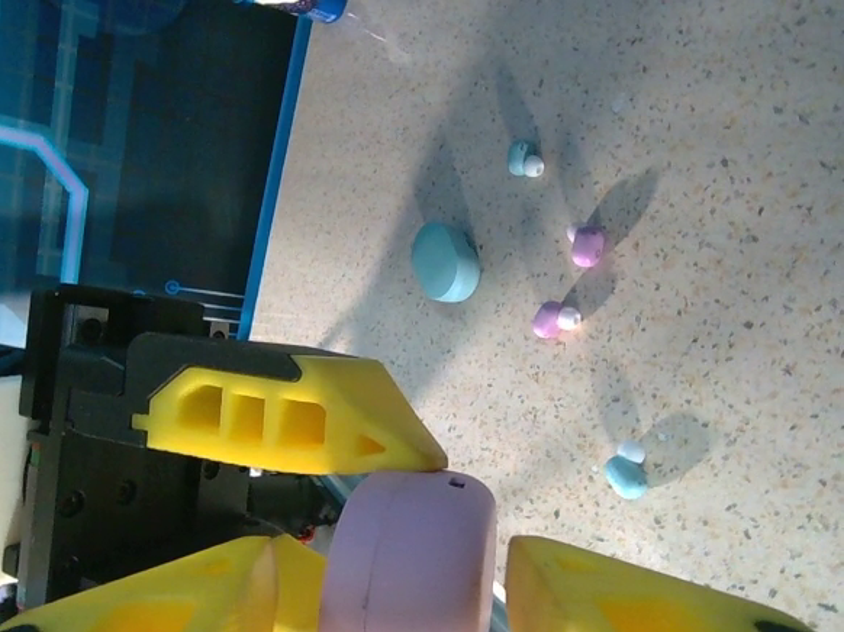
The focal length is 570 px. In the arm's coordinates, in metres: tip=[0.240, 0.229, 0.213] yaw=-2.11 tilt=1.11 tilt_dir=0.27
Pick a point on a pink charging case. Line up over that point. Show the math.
Pink charging case: at (406, 580)
Spot straight below the gripper: (390, 564)
Error right in the image: about 0.002 m
Error up in the image: about -0.002 m
Image right, in the arm's axes = (cos(yaw), sin(yaw)) = (cos(-2.11), sin(-2.11)) = (-0.513, -0.858)
Image up, in the arm's axes = (-sin(yaw), cos(yaw)) = (0.858, -0.513)
Move = error right * image right + error up * image up = 0.002 * (-0.513, -0.858) + (-0.002) * (0.858, -0.513) = (-0.003, -0.001) m
New position = tip + move = (0.240, 0.229) + (-0.003, -0.001) = (0.237, 0.228) m
Length of the move = sqrt((-0.003)^2 + (-0.001)^2) = 0.003 m
Lined up before moving (within 0.02 m)? 0.003 < 0.02, so yes
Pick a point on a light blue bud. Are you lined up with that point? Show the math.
Light blue bud: at (525, 158)
Spot straight below the gripper: (390, 564)
Error right in the image: about -0.125 m (measured in the arm's xy plane; from this camera angle, the point appears right of the landing spot)
Error up in the image: about 0.198 m
Image right, in the arm's axes = (cos(yaw), sin(yaw)) = (cos(-2.11), sin(-2.11)) = (-0.513, -0.858)
Image up, in the arm's axes = (-sin(yaw), cos(yaw)) = (0.858, -0.513)
Move = error right * image right + error up * image up = -0.125 * (-0.513, -0.858) + 0.198 * (0.858, -0.513) = (0.234, 0.006) m
New position = tip + move = (0.240, 0.229) + (0.234, 0.006) = (0.474, 0.235) m
Length of the move = sqrt(0.234^2 + 0.006^2) = 0.234 m
Lined up (within 0.02 m)? 0.234 >= 0.02, so no
